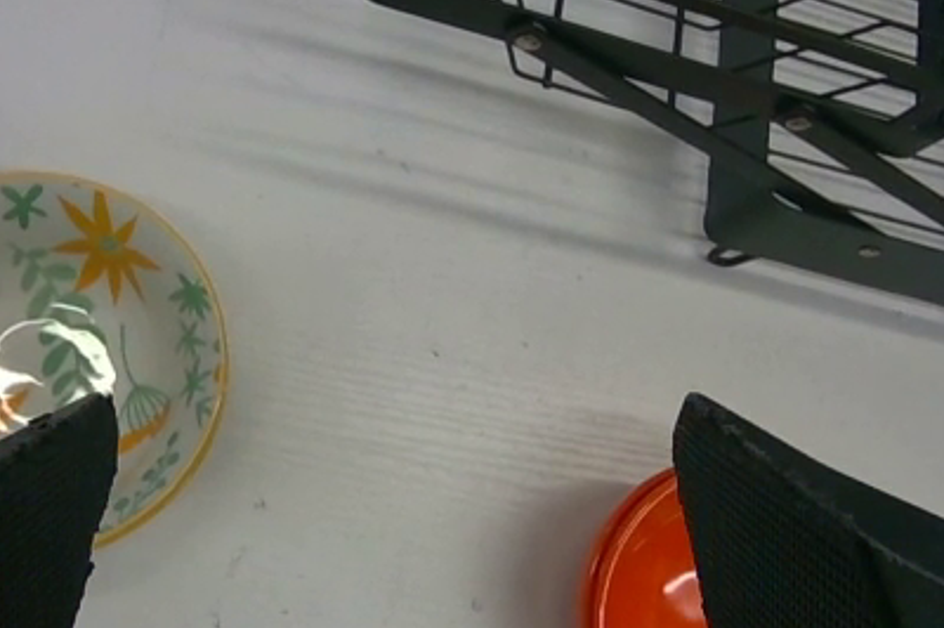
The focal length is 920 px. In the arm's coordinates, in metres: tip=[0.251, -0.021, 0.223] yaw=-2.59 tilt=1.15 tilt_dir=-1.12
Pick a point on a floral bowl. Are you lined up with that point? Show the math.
Floral bowl: at (12, 296)
Going straight down, the gripper lands at: (279, 531)
Error right in the image ≈ -0.099 m
Error up in the image ≈ 0.077 m
Image right, in the arm's axes = (cos(yaw), sin(yaw)) = (cos(-2.59), sin(-2.59)) = (-0.852, -0.524)
Image up, in the arm's axes = (-sin(yaw), cos(yaw)) = (0.524, -0.852)
Move = error right × image right + error up × image up = -0.099 × (-0.852, -0.524) + 0.077 × (0.524, -0.852) = (0.125, -0.014) m
New position = tip + move = (0.251, -0.021) + (0.125, -0.014) = (0.376, -0.035) m
Distance to move = √(0.125² + (-0.014)²) = 0.126 m
Lined up (within 0.02 m)? 0.126 ≥ 0.02, so no
